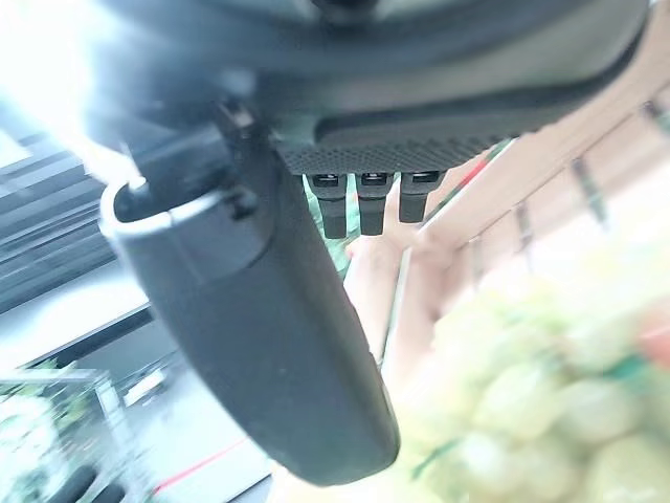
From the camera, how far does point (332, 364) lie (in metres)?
0.065

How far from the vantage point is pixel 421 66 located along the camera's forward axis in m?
0.041

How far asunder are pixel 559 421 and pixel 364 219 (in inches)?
5.10

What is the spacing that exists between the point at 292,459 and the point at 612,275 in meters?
0.210

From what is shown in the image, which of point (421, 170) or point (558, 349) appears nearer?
point (421, 170)

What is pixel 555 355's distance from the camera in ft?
0.518

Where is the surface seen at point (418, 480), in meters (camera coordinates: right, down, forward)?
(0.041, 0.103, 0.146)

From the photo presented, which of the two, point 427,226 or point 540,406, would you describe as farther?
point 427,226

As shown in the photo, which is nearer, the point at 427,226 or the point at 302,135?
the point at 302,135

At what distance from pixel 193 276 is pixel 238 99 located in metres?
0.027

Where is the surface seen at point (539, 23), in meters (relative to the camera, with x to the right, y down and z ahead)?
(0.026, -0.029, 0.038)

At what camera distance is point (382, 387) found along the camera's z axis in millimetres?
85

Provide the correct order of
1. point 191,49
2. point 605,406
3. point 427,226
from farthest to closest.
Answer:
point 427,226
point 605,406
point 191,49

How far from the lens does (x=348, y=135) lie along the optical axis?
0.177ft

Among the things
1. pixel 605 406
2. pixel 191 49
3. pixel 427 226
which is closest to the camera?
pixel 191 49

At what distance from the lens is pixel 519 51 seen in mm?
41

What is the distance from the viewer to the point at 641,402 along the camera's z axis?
0.404ft

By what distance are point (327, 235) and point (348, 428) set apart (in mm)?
114

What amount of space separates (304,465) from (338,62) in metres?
0.087

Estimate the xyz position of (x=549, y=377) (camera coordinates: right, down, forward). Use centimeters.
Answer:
(10.1, 5.4, 14.5)

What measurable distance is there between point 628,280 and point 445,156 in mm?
176

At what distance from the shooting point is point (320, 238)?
0.066 m

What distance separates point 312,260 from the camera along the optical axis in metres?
0.059
